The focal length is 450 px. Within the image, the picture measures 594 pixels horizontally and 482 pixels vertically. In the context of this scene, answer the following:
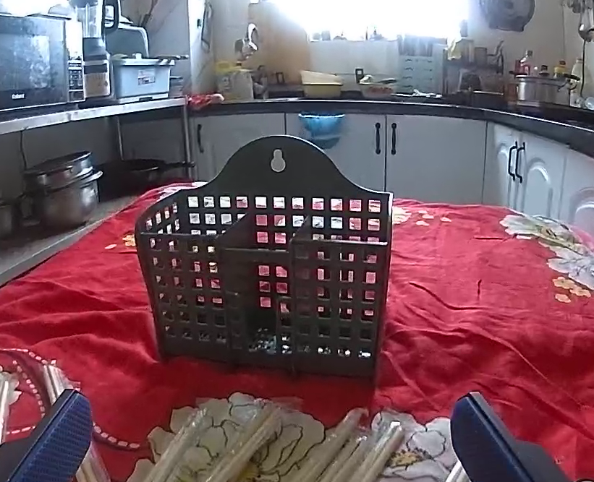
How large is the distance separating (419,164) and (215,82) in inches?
48.64

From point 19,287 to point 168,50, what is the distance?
1896 millimetres

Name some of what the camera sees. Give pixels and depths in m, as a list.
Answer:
- microwave (8, 63): 0.882 m

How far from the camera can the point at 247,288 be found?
30.5cm

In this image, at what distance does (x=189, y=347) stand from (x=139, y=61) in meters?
1.518

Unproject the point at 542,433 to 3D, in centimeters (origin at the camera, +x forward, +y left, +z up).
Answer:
(23.5, -16.1, -12.0)

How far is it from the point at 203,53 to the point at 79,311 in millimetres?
2076

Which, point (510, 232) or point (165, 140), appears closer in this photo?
point (510, 232)

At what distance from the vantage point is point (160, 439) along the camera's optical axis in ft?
0.807

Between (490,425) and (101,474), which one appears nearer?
(490,425)

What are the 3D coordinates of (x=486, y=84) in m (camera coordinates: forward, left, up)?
(1.963, -0.938, 0.781)

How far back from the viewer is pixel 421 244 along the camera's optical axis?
560 millimetres

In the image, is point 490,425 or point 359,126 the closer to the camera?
point 490,425

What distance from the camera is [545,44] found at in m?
1.880

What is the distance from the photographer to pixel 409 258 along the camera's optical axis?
1.681ft

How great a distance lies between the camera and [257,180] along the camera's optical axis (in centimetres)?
34.9

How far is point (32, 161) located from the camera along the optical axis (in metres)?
1.414

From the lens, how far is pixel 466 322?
0.348 meters
